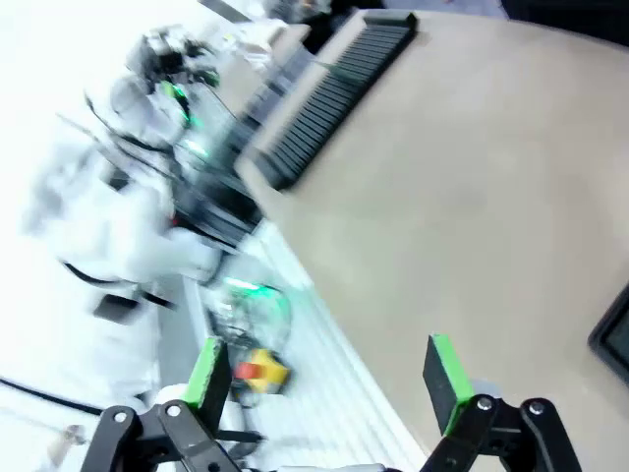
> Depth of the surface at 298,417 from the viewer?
The surface at 298,417 sits about 68.8 centimeters away.
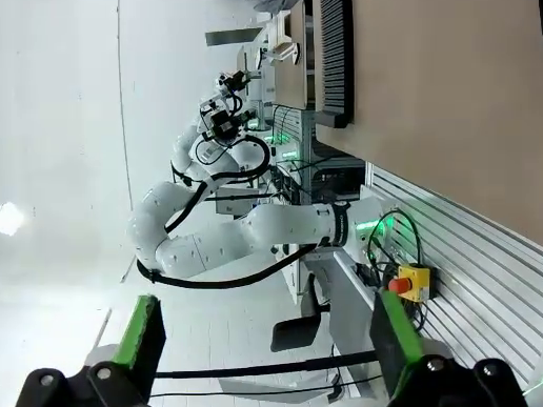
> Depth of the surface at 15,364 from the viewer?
The surface at 15,364 sits about 288.3 centimeters away.
